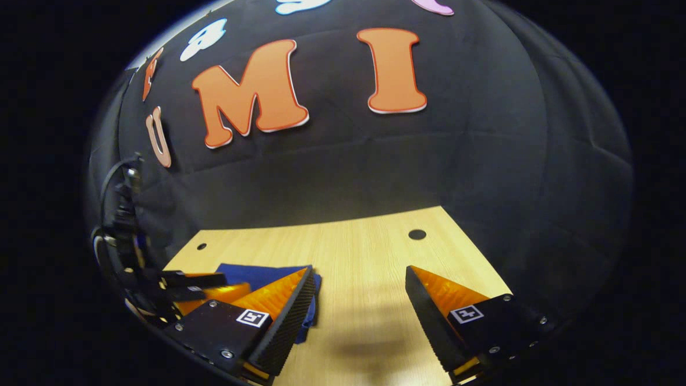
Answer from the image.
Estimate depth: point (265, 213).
about 64.6 centimeters
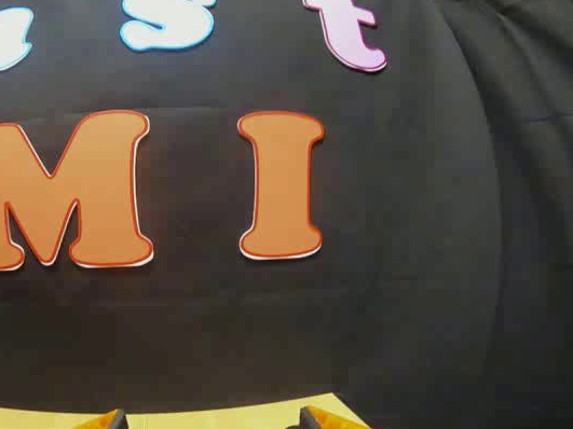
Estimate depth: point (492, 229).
about 69.2 centimeters
